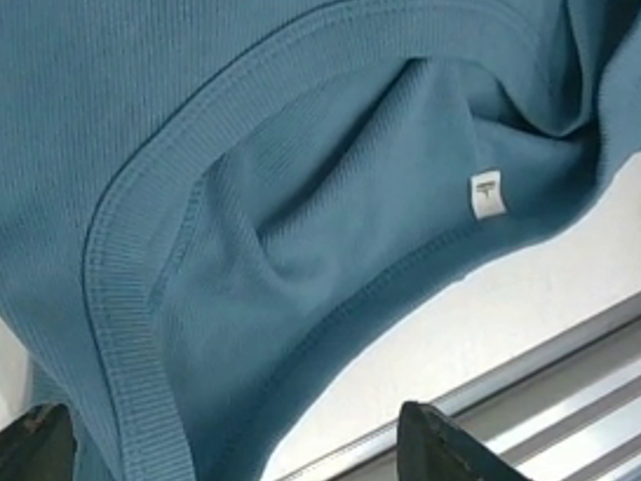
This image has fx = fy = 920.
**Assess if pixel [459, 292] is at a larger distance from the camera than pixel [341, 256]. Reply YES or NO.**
YES.

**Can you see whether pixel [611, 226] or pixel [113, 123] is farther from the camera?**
The farther one is pixel [611, 226].

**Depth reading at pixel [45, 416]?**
About 5 inches.

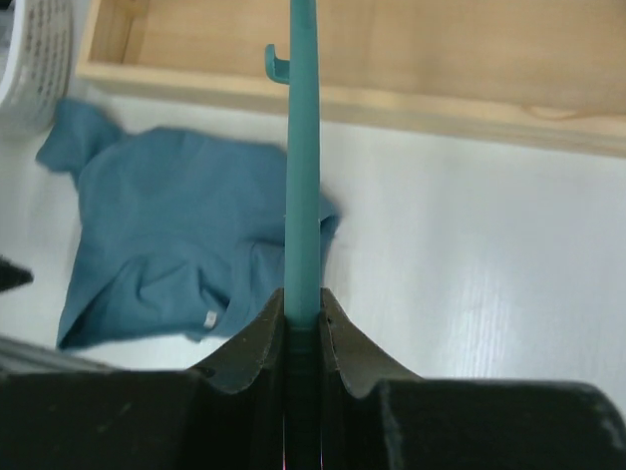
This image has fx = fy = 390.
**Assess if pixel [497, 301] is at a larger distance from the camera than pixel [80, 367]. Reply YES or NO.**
NO.

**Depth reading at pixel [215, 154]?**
About 16 inches.

